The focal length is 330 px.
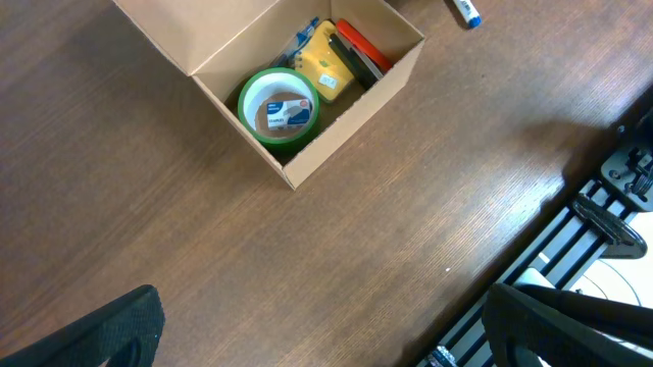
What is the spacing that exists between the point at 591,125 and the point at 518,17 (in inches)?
6.57

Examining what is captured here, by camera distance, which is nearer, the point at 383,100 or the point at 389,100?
the point at 383,100

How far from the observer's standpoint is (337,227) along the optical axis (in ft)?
1.277

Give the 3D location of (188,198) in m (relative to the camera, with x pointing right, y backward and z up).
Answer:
(-0.168, -0.400, -0.017)

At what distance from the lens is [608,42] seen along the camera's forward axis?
42.2cm

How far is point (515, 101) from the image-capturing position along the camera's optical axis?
0.411 meters

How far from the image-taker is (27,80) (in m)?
0.434

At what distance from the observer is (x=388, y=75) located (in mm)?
322

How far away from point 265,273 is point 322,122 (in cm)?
19.2

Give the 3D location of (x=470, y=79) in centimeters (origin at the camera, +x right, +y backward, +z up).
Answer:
(18.2, -41.8, 13.4)

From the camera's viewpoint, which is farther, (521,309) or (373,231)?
(373,231)

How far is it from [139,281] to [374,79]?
36.3 cm

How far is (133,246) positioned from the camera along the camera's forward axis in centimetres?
39.1

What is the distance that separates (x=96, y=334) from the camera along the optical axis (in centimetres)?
6.8

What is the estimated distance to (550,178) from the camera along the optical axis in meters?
0.394

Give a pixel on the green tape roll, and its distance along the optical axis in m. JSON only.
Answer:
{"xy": [247, 102], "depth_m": 0.375}

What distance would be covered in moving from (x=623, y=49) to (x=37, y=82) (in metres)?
0.764

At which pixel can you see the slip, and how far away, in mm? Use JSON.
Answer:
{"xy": [286, 112], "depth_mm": 397}

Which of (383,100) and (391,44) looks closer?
(391,44)
